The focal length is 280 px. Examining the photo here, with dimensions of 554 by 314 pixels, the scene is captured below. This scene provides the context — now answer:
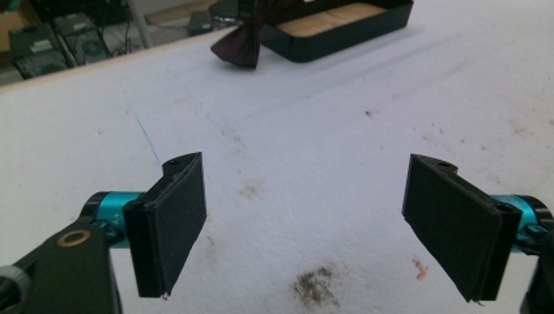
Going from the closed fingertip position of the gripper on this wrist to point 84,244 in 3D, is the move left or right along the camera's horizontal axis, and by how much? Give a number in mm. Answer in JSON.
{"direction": "left", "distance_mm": 50}

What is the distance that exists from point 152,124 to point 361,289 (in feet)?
0.678

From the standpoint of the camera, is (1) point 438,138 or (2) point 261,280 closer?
(2) point 261,280

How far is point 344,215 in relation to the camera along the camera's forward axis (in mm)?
173

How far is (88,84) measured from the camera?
0.303 meters

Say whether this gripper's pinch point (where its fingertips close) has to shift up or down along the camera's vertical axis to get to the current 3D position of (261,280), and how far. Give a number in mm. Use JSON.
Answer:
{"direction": "down", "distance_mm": 56}

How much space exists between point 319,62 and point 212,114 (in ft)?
0.463

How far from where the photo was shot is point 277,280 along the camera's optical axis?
0.146m

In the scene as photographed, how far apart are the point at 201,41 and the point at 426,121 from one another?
0.951 ft

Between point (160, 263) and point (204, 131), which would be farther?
point (204, 131)

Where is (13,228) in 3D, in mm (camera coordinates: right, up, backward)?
(-164, -44, -175)

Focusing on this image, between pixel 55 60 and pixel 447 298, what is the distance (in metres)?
1.459

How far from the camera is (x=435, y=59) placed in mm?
313

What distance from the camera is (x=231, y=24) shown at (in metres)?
1.093

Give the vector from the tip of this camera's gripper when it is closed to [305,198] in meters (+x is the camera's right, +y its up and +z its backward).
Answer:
(0.008, -0.019, -0.069)

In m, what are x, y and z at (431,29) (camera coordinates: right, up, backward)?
(0.206, 0.170, -0.375)

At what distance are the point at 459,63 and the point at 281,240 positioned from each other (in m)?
0.283

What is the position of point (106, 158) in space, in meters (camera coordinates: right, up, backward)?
(-0.132, -0.001, -0.218)

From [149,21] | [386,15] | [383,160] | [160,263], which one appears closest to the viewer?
[160,263]

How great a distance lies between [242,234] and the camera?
0.166 meters

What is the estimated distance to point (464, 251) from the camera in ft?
0.242

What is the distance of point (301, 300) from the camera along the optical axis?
138 millimetres

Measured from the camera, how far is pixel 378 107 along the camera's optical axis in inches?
9.89

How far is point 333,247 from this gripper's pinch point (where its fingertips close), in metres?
0.065

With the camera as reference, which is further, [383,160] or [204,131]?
[204,131]

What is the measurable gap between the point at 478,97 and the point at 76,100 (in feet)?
1.265

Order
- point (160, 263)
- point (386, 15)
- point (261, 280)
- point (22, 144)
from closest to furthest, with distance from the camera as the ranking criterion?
1. point (160, 263)
2. point (261, 280)
3. point (22, 144)
4. point (386, 15)
